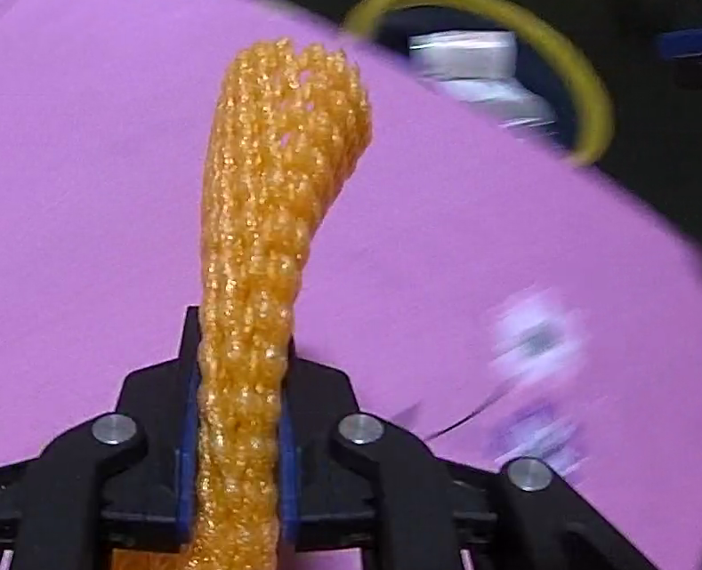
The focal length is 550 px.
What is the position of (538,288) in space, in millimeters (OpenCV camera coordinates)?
(99, 5, 276)

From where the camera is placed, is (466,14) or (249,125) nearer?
(249,125)

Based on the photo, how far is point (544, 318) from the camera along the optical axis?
0.880 feet

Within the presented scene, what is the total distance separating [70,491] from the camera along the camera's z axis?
0.06 m

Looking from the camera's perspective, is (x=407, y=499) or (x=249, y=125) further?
(x=249, y=125)

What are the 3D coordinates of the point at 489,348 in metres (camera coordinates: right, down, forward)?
(0.066, 0.031, 0.254)

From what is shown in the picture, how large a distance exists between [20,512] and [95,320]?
0.17 meters

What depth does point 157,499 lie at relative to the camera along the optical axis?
68mm

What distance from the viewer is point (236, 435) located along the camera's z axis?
8.9cm

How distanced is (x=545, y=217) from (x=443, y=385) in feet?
0.40

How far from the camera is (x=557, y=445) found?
24.0 cm

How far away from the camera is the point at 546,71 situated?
491 millimetres

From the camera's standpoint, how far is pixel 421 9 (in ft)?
1.55

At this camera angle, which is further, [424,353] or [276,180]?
[424,353]

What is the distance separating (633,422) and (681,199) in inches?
36.19

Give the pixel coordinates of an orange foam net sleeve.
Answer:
(269, 230)

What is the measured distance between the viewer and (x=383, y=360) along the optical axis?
0.786ft

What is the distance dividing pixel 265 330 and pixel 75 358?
14.5 centimetres

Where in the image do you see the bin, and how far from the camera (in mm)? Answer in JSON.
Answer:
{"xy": [585, 88], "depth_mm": 454}
